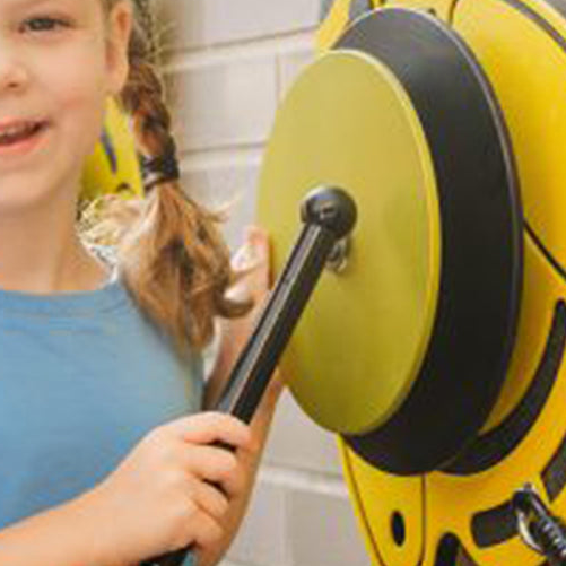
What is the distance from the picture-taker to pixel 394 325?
103 centimetres

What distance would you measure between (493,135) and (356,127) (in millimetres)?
101

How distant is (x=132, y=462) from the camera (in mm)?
932

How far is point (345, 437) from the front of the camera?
116cm

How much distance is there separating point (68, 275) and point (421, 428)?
9.8 inches

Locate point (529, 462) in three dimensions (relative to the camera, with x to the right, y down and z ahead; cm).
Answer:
(15, 11, 104)

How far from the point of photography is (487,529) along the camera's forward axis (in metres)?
1.08

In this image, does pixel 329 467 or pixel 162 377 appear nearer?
pixel 162 377

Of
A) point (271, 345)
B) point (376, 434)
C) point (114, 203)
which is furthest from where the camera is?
point (114, 203)

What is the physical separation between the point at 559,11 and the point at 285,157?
254 millimetres

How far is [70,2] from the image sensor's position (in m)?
0.99

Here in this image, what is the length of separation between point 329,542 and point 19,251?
388 mm

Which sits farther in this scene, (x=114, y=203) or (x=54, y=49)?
(x=114, y=203)

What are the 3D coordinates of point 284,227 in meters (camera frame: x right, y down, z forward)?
(0.00, -0.04, 1.17)

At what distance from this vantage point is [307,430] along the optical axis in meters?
1.30

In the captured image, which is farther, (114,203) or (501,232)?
(114,203)

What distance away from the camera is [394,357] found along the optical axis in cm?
103

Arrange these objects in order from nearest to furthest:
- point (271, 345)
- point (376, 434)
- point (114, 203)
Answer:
point (271, 345) → point (376, 434) → point (114, 203)

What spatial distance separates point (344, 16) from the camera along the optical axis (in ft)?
3.87

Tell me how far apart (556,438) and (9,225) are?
14.2 inches

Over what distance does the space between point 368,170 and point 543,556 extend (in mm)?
261

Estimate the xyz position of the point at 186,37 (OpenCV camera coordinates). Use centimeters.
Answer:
(-8, -21, 141)

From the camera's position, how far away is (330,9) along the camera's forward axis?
3.93 feet
